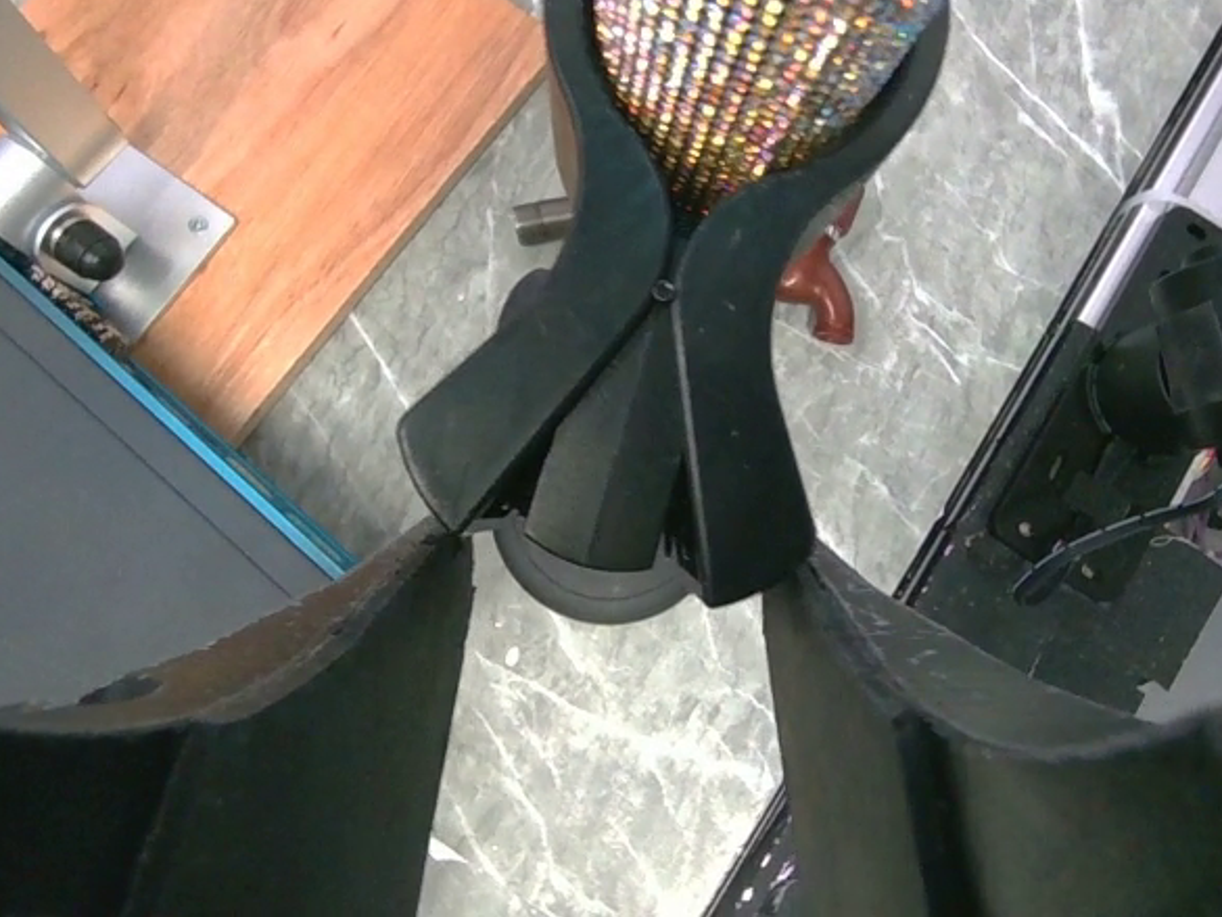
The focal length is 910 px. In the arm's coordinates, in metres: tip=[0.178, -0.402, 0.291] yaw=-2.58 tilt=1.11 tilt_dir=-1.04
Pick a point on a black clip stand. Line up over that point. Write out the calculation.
Black clip stand: at (600, 429)
Where the gripper would land: (618, 529)
Error right in the image ≈ -0.004 m
Error up in the image ≈ 0.008 m
Image right, in the arm's axes = (cos(yaw), sin(yaw)) = (cos(-2.58), sin(-2.58)) = (-0.846, -0.533)
Image up, in the arm's axes = (-sin(yaw), cos(yaw)) = (0.533, -0.846)
Move = error right · image right + error up · image up = -0.004 · (-0.846, -0.533) + 0.008 · (0.533, -0.846) = (0.008, -0.005) m
Target = tip + move = (0.178, -0.402) + (0.008, -0.005) = (0.186, -0.407) m
Distance to move = √(0.008² + (-0.005)²) = 0.009 m
Already lined up (within 0.02 m)? 0.009 < 0.02, so yes
